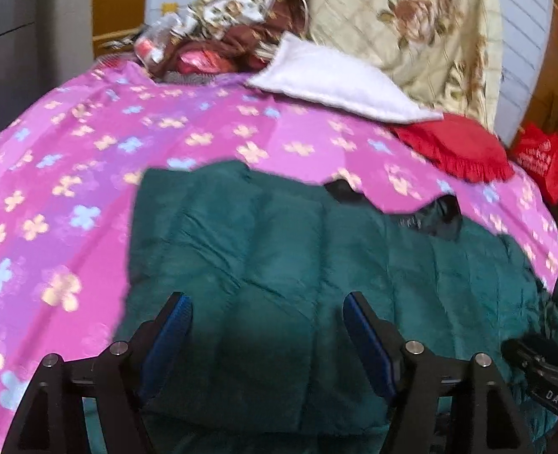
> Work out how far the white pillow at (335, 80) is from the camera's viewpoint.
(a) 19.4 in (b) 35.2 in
a
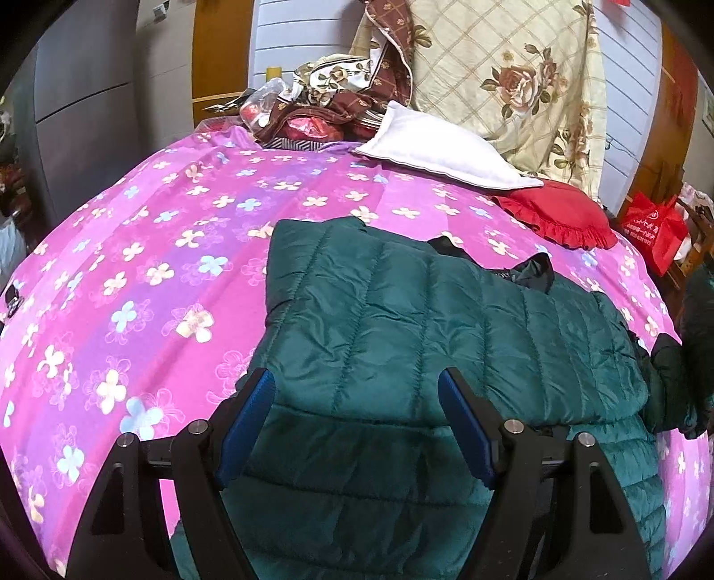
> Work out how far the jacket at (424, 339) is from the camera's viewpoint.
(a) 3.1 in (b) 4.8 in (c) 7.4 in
c
